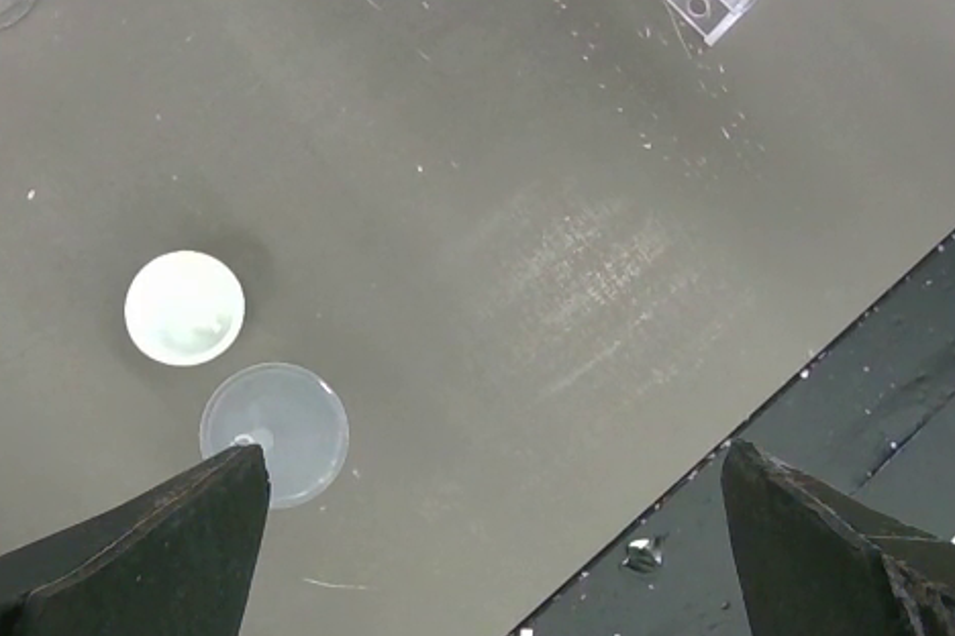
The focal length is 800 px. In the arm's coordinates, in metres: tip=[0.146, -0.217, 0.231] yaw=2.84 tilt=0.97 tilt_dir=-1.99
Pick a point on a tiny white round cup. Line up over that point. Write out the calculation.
Tiny white round cup: at (182, 300)
Where the gripper would land: (415, 448)
Offset right in the picture ≈ -0.096 m
Offset up in the picture ≈ 0.060 m
Picture right, in the arm's axes = (cos(yaw), sin(yaw)) = (cos(2.84), sin(2.84)) = (-0.955, 0.297)
Picture up, in the arm's axes = (-sin(yaw), cos(yaw)) = (-0.297, -0.955)
Move = offset right · picture right + offset up · picture up = -0.096 · (-0.955, 0.297) + 0.060 · (-0.297, -0.955) = (0.074, -0.086) m
Target = tip + move = (0.146, -0.217) + (0.074, -0.086) = (0.220, -0.303) m
Length of the move = √(0.074² + (-0.086)²) = 0.113 m
Already lined up (within 0.02 m)? 0.113 ≥ 0.02, so no
